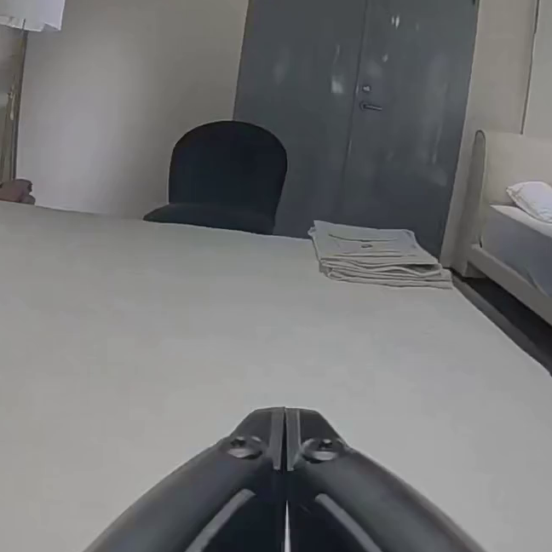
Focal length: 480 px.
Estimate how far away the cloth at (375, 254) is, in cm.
114.2
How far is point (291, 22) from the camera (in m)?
2.73
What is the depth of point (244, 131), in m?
2.03
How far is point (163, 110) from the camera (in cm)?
272.5
